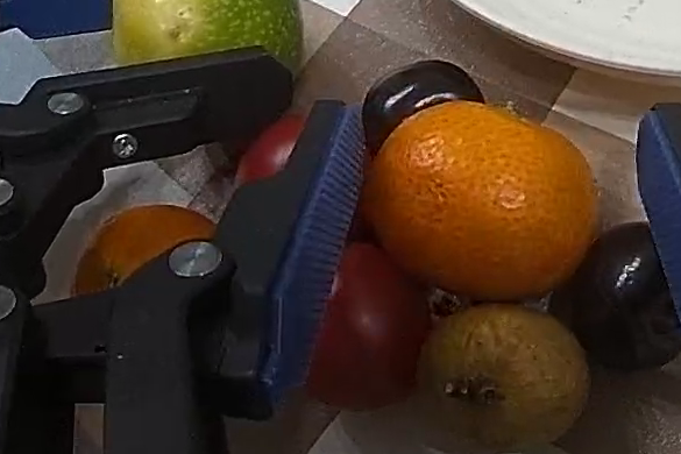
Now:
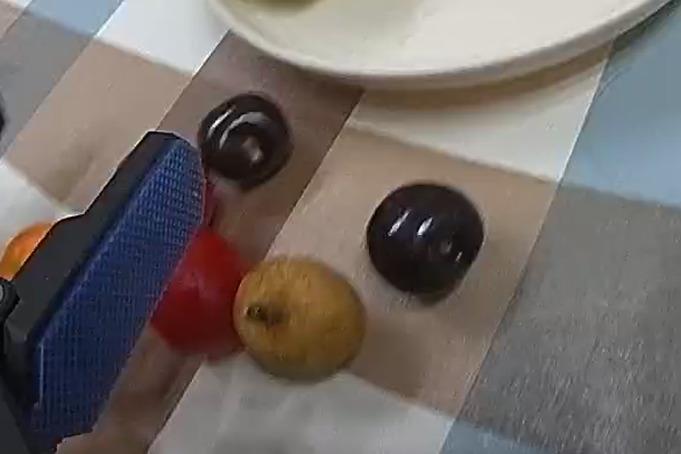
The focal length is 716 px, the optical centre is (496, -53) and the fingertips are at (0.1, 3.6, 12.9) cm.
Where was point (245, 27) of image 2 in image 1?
out of view
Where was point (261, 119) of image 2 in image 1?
[452, 99]
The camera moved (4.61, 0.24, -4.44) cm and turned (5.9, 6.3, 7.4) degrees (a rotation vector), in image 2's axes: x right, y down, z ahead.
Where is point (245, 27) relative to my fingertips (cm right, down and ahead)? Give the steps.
Match in image 1: out of view, so can't triangulate
Depth by eye ≈ 20.9 cm
Right of the camera ≈ -7.7 cm
Down from the camera ≈ 2.4 cm
From the fingertips = (right, down, depth) - fingertips = (-7.7, 2.4, 20.9) - (0.1, 3.6, 12.9) = (-7.8, -1.2, 8.0) cm
If I closed now, would that point be between the fingertips? no
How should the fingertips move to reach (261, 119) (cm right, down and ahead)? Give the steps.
Match in image 1: (452, 99)
Lens distortion: too large to triangulate
Depth by eye ≈ 19.2 cm
Right of the camera ≈ -6.7 cm
Down from the camera ≈ 4.9 cm
From the fingertips = (right, down, depth) - fingertips = (-6.7, 4.9, 19.2) - (0.1, 3.6, 12.9) = (-6.8, 1.3, 6.3) cm
If I closed now, would that point be between the fingertips? no
